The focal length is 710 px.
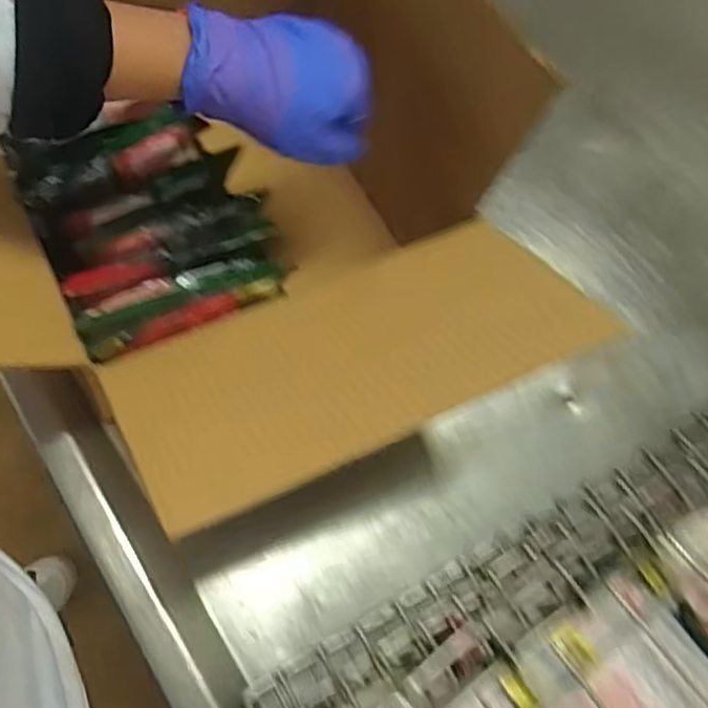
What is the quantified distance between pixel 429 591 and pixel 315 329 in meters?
0.166

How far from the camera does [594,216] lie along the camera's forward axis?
713 millimetres

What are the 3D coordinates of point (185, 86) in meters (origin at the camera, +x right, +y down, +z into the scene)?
(-0.093, -0.148, 0.368)

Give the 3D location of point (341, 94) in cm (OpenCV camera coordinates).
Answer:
(-1.1, -15.7, 42.6)

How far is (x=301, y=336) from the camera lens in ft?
1.464

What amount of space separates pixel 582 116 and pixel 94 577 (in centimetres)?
100.7

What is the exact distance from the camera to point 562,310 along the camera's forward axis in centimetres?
45.8

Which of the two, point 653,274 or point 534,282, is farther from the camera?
point 653,274

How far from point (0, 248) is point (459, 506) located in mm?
379

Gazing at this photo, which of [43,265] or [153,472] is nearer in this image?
[153,472]

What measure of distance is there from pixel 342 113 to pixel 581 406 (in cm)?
32.7

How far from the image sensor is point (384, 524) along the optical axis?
55.0 centimetres

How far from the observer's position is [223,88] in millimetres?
379

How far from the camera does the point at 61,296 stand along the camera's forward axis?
0.417m

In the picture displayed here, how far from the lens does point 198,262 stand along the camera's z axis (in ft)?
1.540

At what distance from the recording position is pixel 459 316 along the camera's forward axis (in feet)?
1.501

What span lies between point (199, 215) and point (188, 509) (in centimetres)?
22.1

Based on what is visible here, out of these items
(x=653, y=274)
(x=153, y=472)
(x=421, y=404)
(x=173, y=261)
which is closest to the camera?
(x=153, y=472)

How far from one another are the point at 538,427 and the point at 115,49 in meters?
0.434

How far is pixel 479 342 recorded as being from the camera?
1.466 ft

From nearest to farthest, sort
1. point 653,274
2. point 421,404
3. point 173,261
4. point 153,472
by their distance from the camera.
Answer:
point 153,472, point 421,404, point 173,261, point 653,274

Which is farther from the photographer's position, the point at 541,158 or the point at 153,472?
the point at 541,158

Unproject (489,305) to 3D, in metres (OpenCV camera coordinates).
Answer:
(0.075, -0.032, 0.461)
